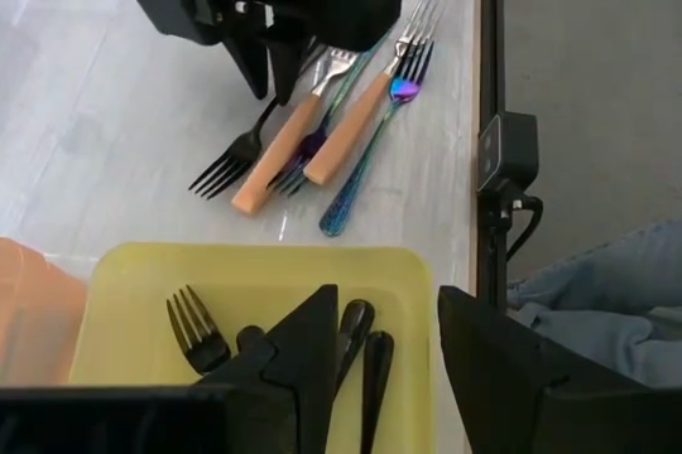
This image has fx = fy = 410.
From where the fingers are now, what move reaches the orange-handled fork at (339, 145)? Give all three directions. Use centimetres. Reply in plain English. Approximately 2.1 cm to the left, 1.1 cm up and 21.3 cm forward.
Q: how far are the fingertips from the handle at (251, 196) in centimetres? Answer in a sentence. It's 20.8 cm.
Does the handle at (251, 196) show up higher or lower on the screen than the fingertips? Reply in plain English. In the image, the handle at (251, 196) appears higher than the fingertips.
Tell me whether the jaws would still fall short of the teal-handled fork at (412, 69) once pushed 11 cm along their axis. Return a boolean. true
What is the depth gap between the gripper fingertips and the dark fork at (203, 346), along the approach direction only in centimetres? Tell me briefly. Approx. 12.1 cm.
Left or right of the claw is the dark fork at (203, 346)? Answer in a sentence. Pretty sure it's left.
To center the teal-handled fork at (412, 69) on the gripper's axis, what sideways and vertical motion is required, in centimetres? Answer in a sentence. To center the teal-handled fork at (412, 69) on the tool axis, the gripper moves 3.8 cm to the right and 6.5 cm up.
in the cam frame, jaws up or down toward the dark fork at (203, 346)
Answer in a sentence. Go down to aim at the dark fork at (203, 346).
